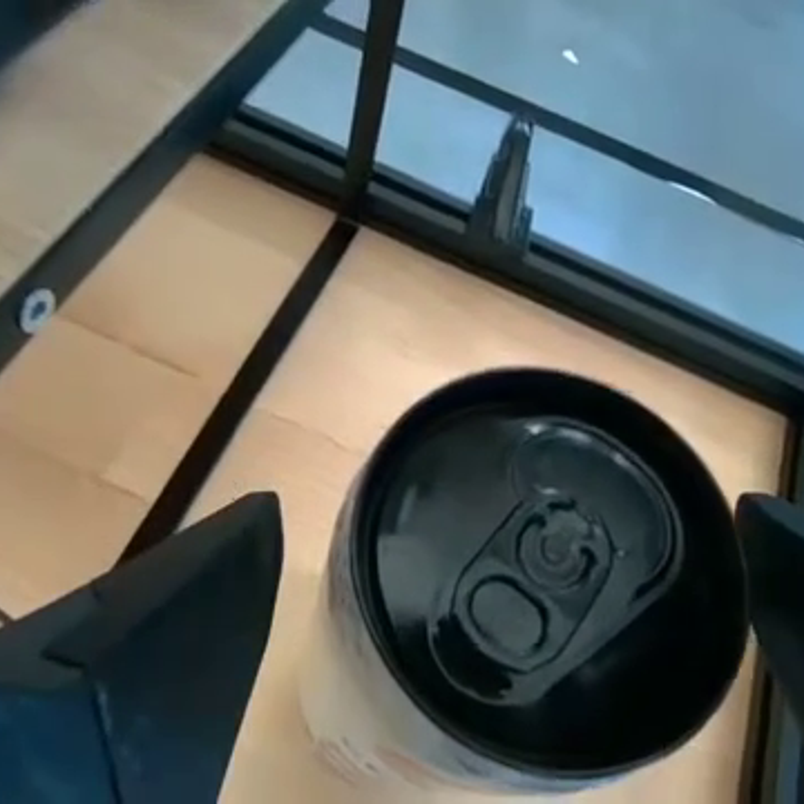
Input: distance from camera to the black-topped white can located at <550, 557>?
Output: 0.097 metres
Input: How far to the left or right of where the gripper is pointing is the black-topped white can located at <550, 557>?
Output: right: 0.004 metres
